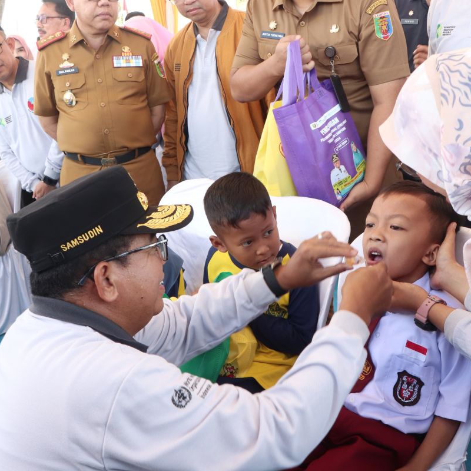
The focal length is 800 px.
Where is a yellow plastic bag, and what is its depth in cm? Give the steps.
Location: (273, 159)
Edge pixels: (269, 105), (277, 195)
Size in pixels = √((277 − 269)² + (195 − 105)²) = 90 px
True size ≈ 28.0 cm
Distance from the camera = focal length × true size / size in pixels = 800 × 28.0 / 90 = 248.9 cm
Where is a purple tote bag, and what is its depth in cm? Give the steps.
Location: (318, 135)
Edge pixels: (289, 43), (339, 205)
Size in pixels = √((339 − 289)² + (205 − 43)²) = 170 px
True size ≈ 50.7 cm
Distance from the camera = focal length × true size / size in pixels = 800 × 50.7 / 170 = 238.6 cm
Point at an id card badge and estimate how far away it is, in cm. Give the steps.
Location: (337, 81)
Edge pixels: (327, 46), (345, 112)
Size in pixels = √((345 − 327)² + (112 − 46)²) = 68 px
True size ≈ 20.8 cm
Distance from the camera = focal length × true size / size in pixels = 800 × 20.8 / 68 = 244.7 cm
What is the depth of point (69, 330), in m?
1.588
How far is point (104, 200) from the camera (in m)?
1.640
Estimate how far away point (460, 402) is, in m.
1.846
